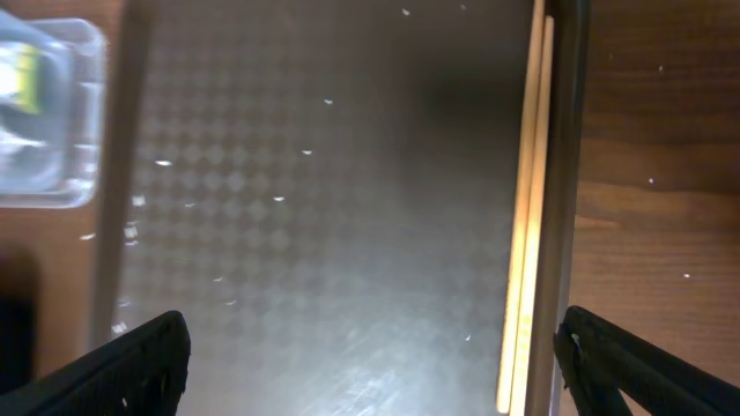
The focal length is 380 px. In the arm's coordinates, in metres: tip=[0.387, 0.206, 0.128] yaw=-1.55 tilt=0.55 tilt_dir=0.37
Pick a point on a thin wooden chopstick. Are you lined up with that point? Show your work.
Thin wooden chopstick: at (546, 81)
Going straight down, the gripper lands at: (413, 283)
Offset right in the image ~ 0.077 m
Offset up in the image ~ 0.116 m
Image right, in the arm's axes = (cos(yaw), sin(yaw)) = (cos(-1.55), sin(-1.55)) = (0.021, -1.000)
Image up, in the arm's axes = (-sin(yaw), cos(yaw)) = (1.000, 0.021)
Move = offset right * image right + offset up * image up = 0.077 * (0.021, -1.000) + 0.116 * (1.000, 0.021) = (0.118, -0.075) m
New position = tip + move = (0.387, 0.206) + (0.118, -0.075) = (0.505, 0.131) m
Distance to move = sqrt(0.118**2 + (-0.075)**2) = 0.140 m
Lined up (within 0.02 m)? 0.140 >= 0.02, so no
